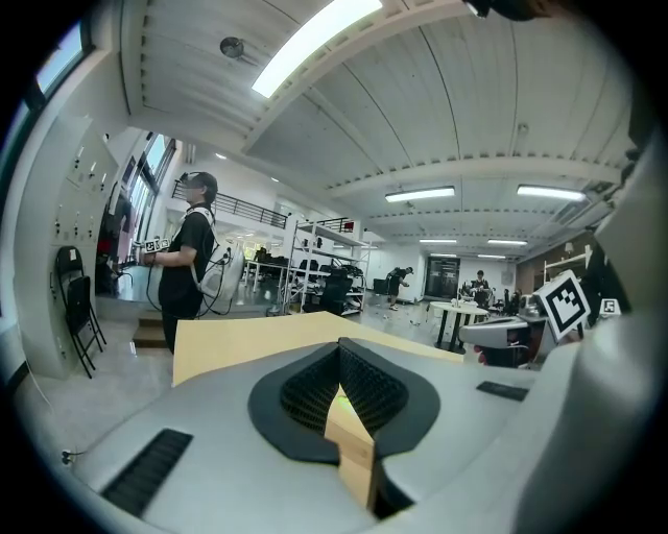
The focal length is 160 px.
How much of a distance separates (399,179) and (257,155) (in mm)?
2259

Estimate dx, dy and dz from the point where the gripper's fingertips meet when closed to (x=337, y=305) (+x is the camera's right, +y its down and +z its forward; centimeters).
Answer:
(2.9, 54.5, 217.1)

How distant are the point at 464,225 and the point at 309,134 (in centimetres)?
448.7

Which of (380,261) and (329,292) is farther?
(380,261)

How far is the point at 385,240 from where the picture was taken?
5.126 meters

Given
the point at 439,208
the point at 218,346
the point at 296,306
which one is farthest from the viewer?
the point at 439,208

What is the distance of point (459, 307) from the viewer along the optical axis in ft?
6.961

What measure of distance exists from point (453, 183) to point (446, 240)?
8.757 feet

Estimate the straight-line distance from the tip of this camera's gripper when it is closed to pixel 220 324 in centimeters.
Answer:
79.8

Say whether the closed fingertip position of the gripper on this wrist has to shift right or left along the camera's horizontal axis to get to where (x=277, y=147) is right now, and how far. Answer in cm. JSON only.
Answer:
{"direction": "left", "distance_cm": 88.5}

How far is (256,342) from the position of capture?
0.576 meters

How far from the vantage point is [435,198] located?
275.9 centimetres

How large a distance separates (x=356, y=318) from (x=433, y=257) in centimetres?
386.5

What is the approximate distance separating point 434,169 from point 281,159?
2394 millimetres

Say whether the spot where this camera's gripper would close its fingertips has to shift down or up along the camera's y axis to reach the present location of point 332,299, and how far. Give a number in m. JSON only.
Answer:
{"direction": "down", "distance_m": 0.508}

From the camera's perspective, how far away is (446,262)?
497.4 centimetres

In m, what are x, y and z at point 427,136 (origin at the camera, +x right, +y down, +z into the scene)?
(1.097, -1.535, 1.401)

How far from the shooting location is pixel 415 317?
3.877 metres

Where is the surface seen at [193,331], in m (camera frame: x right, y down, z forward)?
(-0.591, 0.278, 0.497)

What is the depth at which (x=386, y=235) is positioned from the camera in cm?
494.4

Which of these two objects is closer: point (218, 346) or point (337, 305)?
point (218, 346)

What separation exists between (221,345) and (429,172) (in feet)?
9.241

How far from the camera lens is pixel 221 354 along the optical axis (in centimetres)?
43.2

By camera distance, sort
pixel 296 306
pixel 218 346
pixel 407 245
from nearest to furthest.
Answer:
pixel 218 346, pixel 296 306, pixel 407 245

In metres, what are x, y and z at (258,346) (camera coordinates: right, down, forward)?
(-0.305, 0.327, 0.548)

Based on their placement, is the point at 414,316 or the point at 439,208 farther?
the point at 414,316

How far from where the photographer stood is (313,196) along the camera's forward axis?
3.130 metres
